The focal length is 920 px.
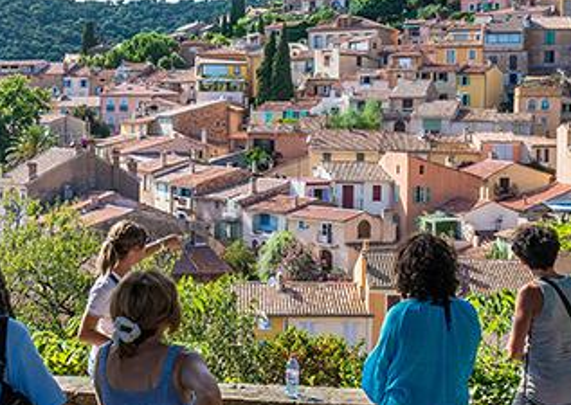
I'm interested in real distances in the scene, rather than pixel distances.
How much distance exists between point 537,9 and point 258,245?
45020 millimetres

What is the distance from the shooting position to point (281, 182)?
46.6m

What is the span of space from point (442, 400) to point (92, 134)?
69405 millimetres

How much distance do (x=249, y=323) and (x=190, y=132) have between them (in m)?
47.6

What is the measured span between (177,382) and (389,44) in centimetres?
7576

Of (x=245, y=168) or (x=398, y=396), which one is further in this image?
(x=245, y=168)

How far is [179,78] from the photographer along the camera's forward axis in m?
76.1

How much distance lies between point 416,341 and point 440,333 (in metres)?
0.09

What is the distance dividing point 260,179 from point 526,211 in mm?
14120

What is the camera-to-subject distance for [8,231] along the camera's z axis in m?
17.5

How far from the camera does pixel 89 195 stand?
48.7 m

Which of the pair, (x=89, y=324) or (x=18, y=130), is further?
(x=18, y=130)

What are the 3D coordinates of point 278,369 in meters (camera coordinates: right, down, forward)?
(-0.06, 1.40, 7.78)

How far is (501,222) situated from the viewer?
41.6 metres

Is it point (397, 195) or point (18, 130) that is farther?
point (18, 130)

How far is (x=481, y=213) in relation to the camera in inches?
1634

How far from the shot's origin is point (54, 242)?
1608 cm

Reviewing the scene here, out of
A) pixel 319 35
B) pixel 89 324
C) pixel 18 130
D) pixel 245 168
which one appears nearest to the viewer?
pixel 89 324

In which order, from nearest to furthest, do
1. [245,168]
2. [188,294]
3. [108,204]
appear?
[188,294]
[108,204]
[245,168]

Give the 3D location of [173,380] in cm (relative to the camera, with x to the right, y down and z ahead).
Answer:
(-31, 49, 253)

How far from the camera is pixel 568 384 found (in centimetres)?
383

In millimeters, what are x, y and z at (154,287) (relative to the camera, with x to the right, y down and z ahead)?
(-360, 230, 2513)

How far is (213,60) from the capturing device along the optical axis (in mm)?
70686
